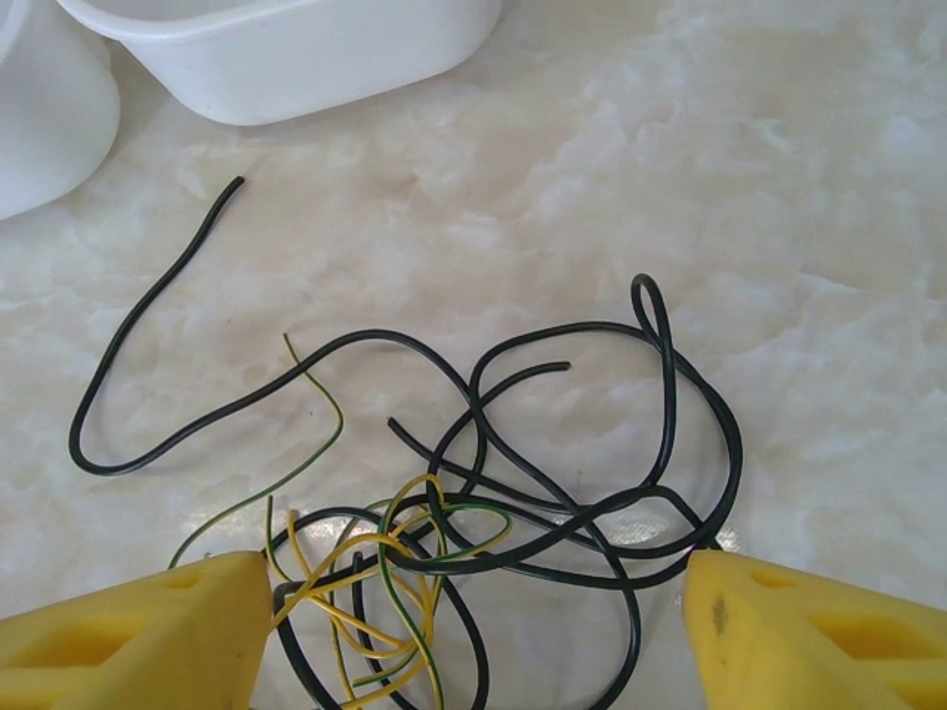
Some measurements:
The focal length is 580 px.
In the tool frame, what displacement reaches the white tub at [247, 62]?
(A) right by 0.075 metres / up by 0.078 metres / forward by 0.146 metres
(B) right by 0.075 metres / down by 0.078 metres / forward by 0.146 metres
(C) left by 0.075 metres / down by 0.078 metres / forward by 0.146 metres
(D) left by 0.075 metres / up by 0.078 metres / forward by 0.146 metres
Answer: D
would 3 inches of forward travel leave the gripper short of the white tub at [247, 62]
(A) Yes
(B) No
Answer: A
